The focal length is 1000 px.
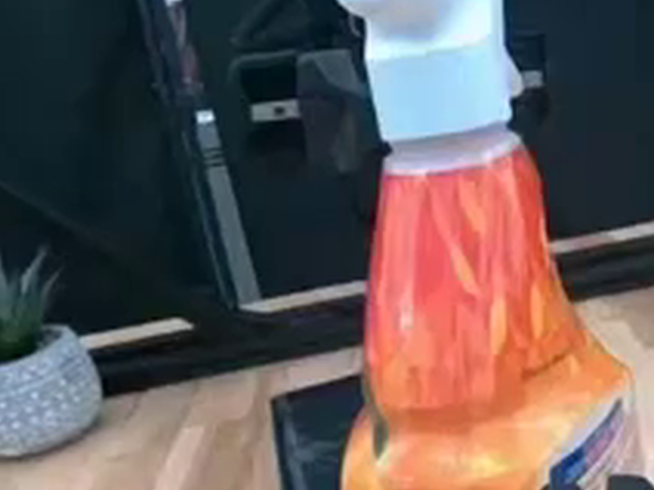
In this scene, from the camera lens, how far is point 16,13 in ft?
3.315

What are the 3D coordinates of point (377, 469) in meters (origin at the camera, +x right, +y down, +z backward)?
(0.012, 0.052, -0.228)

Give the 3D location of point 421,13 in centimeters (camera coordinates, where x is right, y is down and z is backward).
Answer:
(2.2, -5.1, -22.8)

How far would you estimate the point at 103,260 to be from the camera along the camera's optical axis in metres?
0.772

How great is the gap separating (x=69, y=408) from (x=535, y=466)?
1.681 feet

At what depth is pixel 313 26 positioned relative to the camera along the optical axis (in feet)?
1.865

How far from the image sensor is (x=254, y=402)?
68.4 cm

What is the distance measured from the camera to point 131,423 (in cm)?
69.9

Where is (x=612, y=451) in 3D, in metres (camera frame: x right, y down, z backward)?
(0.073, 0.053, -0.246)

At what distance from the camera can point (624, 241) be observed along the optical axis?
0.784m

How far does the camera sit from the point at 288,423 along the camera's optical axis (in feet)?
2.029

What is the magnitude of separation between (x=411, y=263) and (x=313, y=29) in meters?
0.361

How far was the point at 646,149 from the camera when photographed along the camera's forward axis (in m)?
1.219

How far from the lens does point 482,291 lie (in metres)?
0.226
